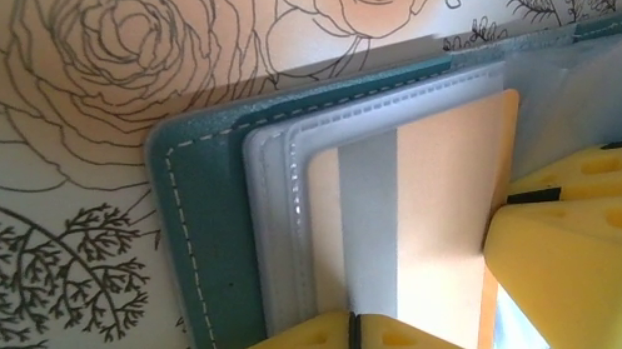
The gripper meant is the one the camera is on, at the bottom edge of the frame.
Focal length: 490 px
[request] how much do we translate the arm in the plane perpendicular to the gripper's axis to target the card holder at [197, 234]
[reply] Left 25 millimeters and up 28 millimeters
[request] Move the end effector until it points at the orange credit card at [453, 197] — how far in each direction, sideways and vertical?
[reply] Right 22 millimeters and up 19 millimeters
[request] How far does the hand need to go straight ahead to be even with the orange credit card at [453, 197]?
[reply] About 22 millimeters
